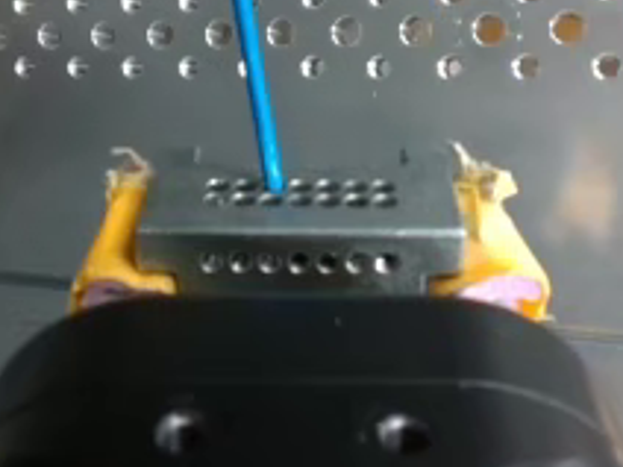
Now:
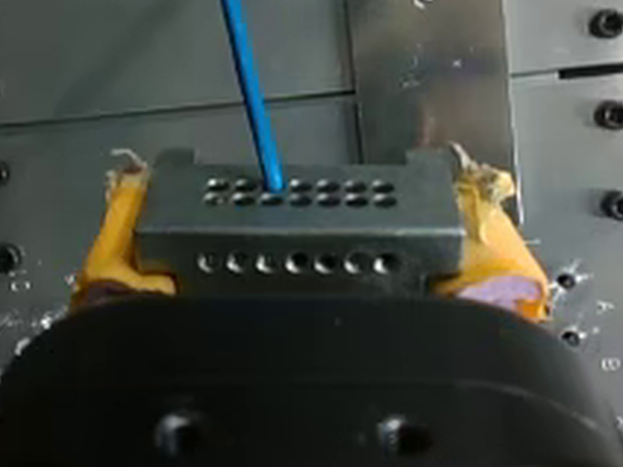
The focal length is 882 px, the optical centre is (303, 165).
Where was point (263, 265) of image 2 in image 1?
moved
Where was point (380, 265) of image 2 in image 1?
moved
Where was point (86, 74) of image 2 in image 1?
out of view
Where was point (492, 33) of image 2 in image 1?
out of view
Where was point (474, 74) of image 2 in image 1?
out of view
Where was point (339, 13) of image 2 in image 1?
out of view
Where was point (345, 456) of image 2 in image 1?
on the gripper
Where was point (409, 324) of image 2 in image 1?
on the gripper
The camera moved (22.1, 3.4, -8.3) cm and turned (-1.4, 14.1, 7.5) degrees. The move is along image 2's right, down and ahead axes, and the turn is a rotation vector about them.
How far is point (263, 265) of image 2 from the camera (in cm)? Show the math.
Same point in image 1: it moved, so can't triangulate
Estimated depth ≈ 11.5 cm
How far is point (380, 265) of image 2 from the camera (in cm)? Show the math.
Same point in image 1: it moved, so can't triangulate
Estimated depth ≈ 11.5 cm
